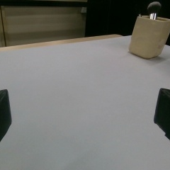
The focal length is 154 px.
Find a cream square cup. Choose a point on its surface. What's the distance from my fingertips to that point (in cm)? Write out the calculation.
Where the fingertips would meet: pixel (80, 95), depth ≈ 11.4 cm
Cream square cup: pixel (150, 36), depth ≈ 42.4 cm
Ahead = object depth - fingertip depth = 42.4 - 11.4 = 31.0 cm
Right of the fingertips ≈ 22.0 cm
Down from the fingertips ≈ -14.3 cm
Total distance = sqrt(ahead^2 + right^2 + down^2) = sqrt(31.0^2 + 22.0^2 + (-14.3)^2) = 40.6 cm
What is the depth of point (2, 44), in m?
1.480
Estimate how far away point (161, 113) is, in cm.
8.8
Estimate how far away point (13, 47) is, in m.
0.516
